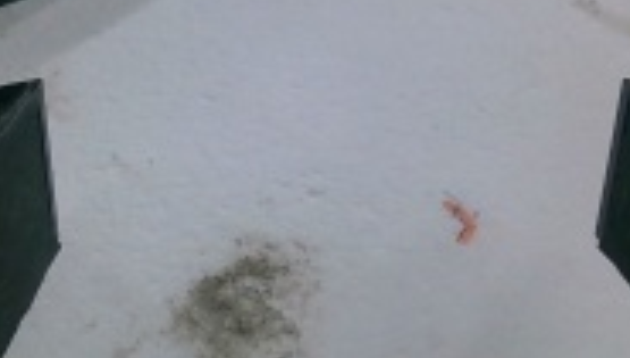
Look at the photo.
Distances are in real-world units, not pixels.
Question: How much is the distance from pixel (318, 216) to pixel (475, 121)? Answer in a sentence.
Answer: The real-world distance between pixel (318, 216) and pixel (475, 121) is approximately 5.2 cm.

Question: From the camera, how far is pixel (318, 216)? Answer in a sentence.
Answer: The depth at pixel (318, 216) is 17.0 cm.

Question: Verify: pixel (315, 161) has smaller depth from the camera than pixel (1, 257).
Answer: no

Question: Please report the distance between the lens and pixel (475, 121). Answer in a sentence.
Answer: The camera is separated from pixel (475, 121) by 19.3 cm.

Question: Checking: how far is pixel (607, 298) from my camera right now? Answer in a sentence.
Answer: From the viewpoint of this photo, pixel (607, 298) is 16.9 cm away.

Question: Not the pixel distance, the real one: how far is pixel (607, 298) from pixel (315, 161)? Answer in a sentence.
Answer: Pixel (607, 298) and pixel (315, 161) sit about 7.1 cm from each other.

Question: Depth of pixel (464, 179) from the viewer? Answer in a sentence.
Answer: The camera is separated from pixel (464, 179) by 18.2 cm.

